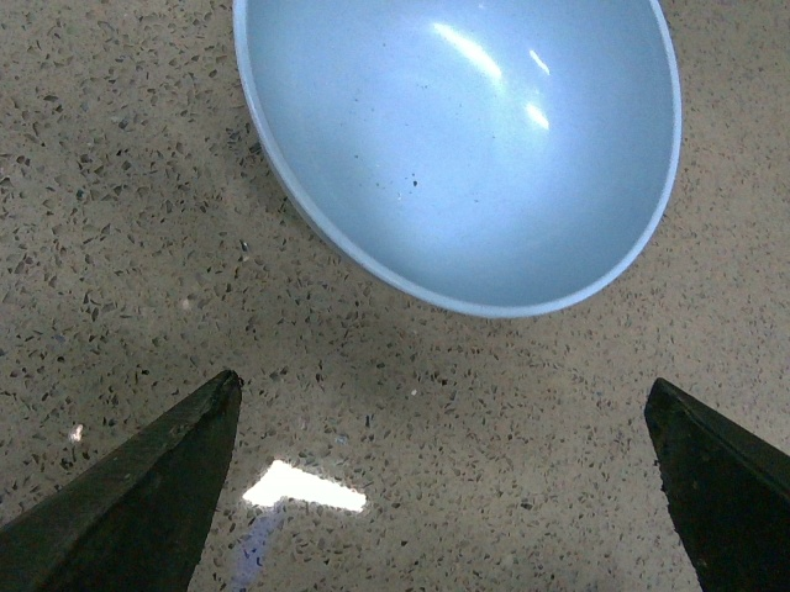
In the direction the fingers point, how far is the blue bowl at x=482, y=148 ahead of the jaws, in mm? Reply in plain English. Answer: 112 mm.
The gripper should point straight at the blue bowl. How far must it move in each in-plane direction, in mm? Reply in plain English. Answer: About 23 mm right and 24 mm up.
